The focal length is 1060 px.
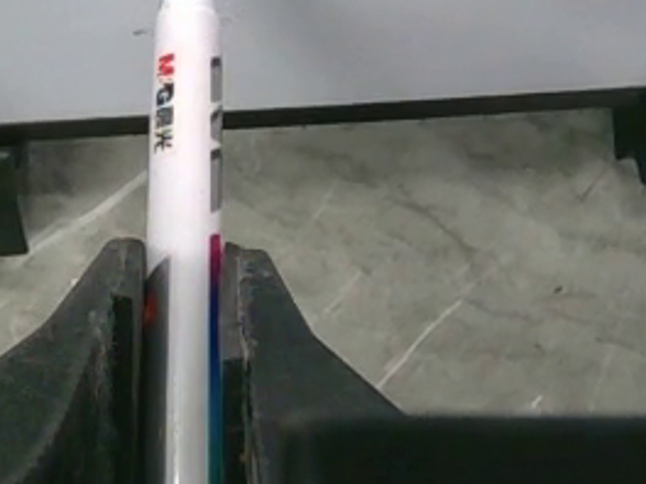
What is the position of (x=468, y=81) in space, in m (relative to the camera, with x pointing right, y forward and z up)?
(0.031, 0.230, 0.035)

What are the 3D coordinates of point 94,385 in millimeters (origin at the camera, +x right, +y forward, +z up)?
(-21, 95, -13)

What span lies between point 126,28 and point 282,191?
0.07m

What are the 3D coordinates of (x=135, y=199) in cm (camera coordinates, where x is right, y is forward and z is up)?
(-4.5, 25.1, 1.0)

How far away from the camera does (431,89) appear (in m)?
0.23

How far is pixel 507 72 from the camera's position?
229 mm

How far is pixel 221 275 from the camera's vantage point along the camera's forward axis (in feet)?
0.43

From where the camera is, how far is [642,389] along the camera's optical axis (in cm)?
28.4

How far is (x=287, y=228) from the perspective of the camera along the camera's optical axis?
0.853 feet

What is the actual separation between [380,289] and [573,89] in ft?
0.22

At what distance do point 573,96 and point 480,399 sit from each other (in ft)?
0.27

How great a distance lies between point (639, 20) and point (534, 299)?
82 millimetres

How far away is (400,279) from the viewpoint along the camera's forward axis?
26.7 centimetres

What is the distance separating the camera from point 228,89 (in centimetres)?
22.0

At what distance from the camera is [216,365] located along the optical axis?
0.329ft

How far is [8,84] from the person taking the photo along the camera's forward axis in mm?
207
